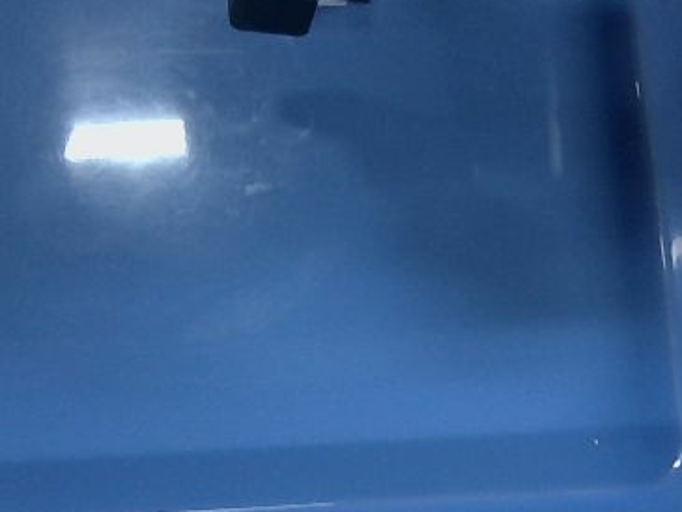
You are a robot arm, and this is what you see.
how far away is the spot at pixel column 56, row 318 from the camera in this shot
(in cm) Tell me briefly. Estimated at 25.1 cm.
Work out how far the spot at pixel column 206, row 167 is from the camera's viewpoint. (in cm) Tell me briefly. The spot at pixel column 206, row 167 sits about 26.2 cm away.
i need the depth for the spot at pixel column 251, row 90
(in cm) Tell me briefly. Its depth is about 26.8 cm.
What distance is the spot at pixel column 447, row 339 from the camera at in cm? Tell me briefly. 24.8 cm.
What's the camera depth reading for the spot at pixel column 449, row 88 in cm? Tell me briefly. Approximately 26.8 cm.
